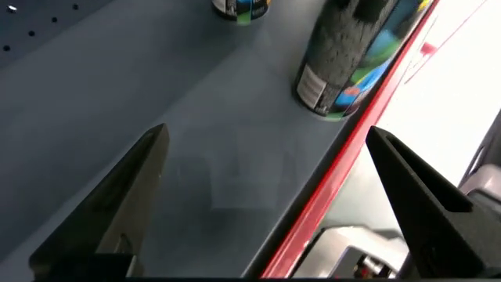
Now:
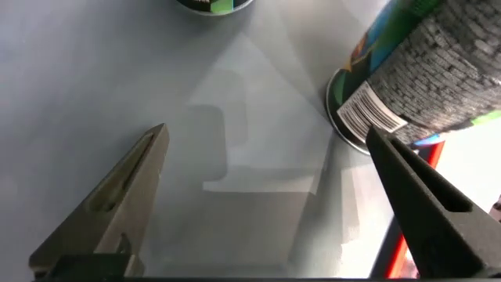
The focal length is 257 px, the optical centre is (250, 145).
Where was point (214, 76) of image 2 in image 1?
[232, 59]
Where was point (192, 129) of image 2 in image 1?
[216, 84]
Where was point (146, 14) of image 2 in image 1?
[195, 22]
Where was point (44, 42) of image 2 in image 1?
[133, 31]
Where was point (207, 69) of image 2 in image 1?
[229, 54]
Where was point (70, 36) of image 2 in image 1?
[149, 29]
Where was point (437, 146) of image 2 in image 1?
[363, 108]
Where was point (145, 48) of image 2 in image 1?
[192, 40]
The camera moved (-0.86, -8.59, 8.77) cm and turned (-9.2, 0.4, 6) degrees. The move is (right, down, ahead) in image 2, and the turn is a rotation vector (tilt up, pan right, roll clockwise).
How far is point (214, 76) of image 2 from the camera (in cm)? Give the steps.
In image 1: (232, 59)
Lens distortion: small
With the camera's turn undone = (232, 59) rotated by (9.2, -0.4, -6) degrees = (217, 13)
Disparity in y = 13 - 76 = -63 px
Pixels from centre = 13 - 145 = -132 px
Depth = (focal length * move down - pixels from centre * move ahead) / disparity = (257 * (-8.59) - (-132) * 8.77) / (-63) = (-2207.63 - (-1157.64)) / (-63) = -1049.99 / (-63) = 16.7 cm
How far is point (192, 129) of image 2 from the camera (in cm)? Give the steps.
In image 1: (216, 84)
Lens distortion: small
With the camera's turn undone = (216, 84) rotated by (9.2, -0.4, -6) degrees = (204, 43)
Disparity in y = 43 - 129 = -86 px
Pixels from centre = 43 - 145 = -102 px
Depth = (focal length * move down - pixels from centre * move ahead) / disparity = (257 * (-8.59) - (-102) * 8.77) / (-86) = (-2207.63 - (-894.54)) / (-86) = -1313.09 / (-86) = 15.3 cm
